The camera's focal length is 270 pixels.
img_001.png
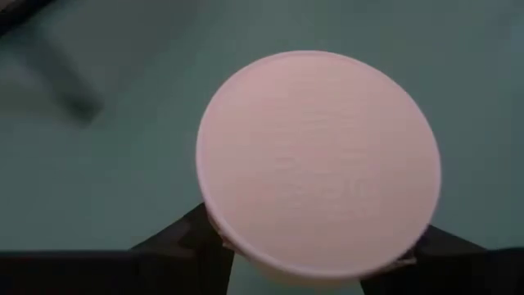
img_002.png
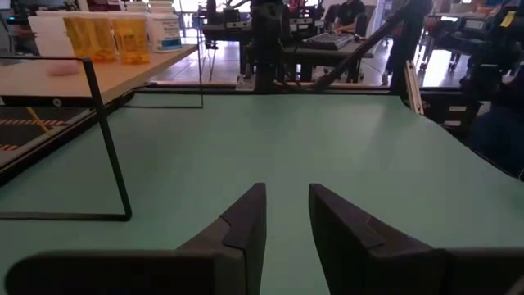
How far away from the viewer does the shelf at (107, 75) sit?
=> 32.3 cm
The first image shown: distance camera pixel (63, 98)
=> 23.4 cm
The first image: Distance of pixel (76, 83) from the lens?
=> 24.5 cm
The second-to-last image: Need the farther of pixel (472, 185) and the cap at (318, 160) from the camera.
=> pixel (472, 185)
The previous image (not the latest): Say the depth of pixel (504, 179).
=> 16.0 cm
